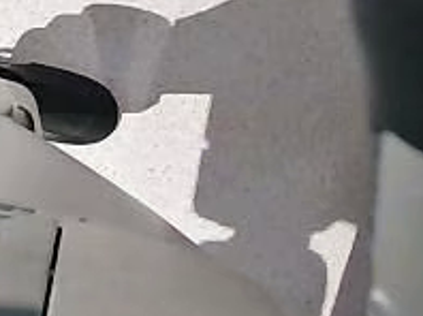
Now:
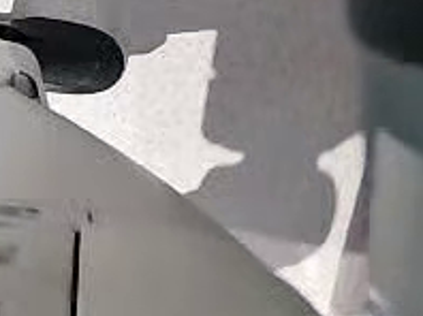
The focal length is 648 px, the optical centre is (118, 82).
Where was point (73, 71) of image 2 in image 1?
[68, 121]
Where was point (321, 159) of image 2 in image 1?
[312, 237]
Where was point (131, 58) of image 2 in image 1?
[126, 114]
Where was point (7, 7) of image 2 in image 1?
[8, 51]
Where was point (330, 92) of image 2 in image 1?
[322, 164]
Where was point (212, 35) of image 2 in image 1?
[208, 97]
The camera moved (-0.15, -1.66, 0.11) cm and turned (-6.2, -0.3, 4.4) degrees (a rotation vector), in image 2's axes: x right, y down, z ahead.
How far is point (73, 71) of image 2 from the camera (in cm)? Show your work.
Match in image 1: (68, 121)
Lens distortion: small
Without the rotation = (68, 121) rotated by (6.2, 0.3, -4.4) degrees = (72, 54)
Shift in y = 54 − 71 = -17 px
Pixels from centre = 54 − 82 = -28 px
Depth = (focal length × move down − pixels from centre × move ahead) / shift = (648 × (-1.66) − (-28) × 0.11) / (-17) = (-1075.68 − (-3.08)) / (-17) = -1072.6 / (-17) = 63.1 cm
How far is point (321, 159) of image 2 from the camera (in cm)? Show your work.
Match in image 1: (312, 237)
Lens distortion: small
Without the rotation = (312, 237) rotated by (6.2, 0.3, -4.4) degrees = (321, 150)
Shift in y = 150 − 159 = -9 px, too small to triangulate
Depth ≈ 71.3 cm
